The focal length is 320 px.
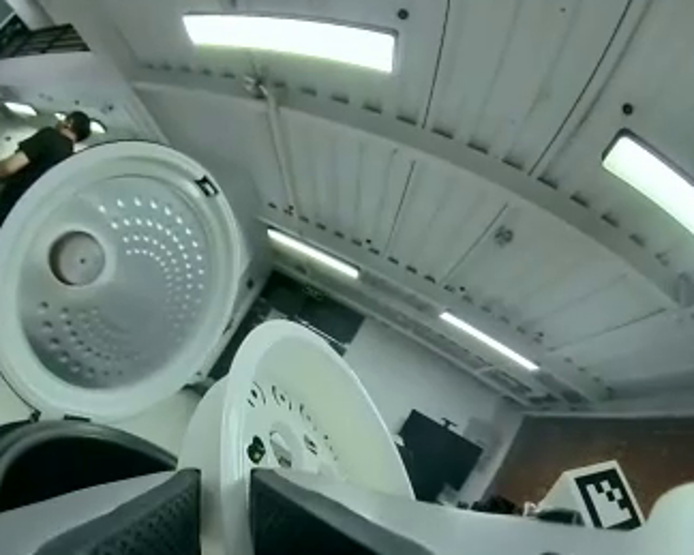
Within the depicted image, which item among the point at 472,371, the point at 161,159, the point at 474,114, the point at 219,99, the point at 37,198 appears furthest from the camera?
the point at 472,371

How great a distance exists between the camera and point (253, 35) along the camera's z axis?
143.1cm

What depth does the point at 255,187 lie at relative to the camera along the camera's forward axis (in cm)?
374.9

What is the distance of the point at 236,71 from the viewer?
7.292 feet

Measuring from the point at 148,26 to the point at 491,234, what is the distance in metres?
3.179

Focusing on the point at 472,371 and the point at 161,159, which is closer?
the point at 161,159

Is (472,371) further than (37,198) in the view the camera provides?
Yes

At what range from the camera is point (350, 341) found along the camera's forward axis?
4.849 metres

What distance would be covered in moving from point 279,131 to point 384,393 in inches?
148.31

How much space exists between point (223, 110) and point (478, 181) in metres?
2.168

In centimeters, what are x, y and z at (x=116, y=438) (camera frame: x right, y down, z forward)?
(-20.2, 15.1, 22.2)

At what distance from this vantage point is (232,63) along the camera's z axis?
2153 millimetres

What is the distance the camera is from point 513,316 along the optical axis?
3.584 m

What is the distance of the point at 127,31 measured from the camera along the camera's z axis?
2.014 metres

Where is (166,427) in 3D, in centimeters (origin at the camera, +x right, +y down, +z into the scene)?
(-165.5, 146.4, 255.1)

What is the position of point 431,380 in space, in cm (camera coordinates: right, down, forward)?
(130.7, 148.8, 491.2)

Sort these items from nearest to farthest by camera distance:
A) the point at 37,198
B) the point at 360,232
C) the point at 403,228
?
the point at 37,198 → the point at 403,228 → the point at 360,232

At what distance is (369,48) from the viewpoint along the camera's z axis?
4.380ft

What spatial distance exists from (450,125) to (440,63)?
0.413m

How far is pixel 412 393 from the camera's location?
4.809m

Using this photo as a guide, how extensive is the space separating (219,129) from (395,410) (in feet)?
14.102

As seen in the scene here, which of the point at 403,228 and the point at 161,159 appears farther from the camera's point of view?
the point at 403,228

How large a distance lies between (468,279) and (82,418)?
11.721 feet
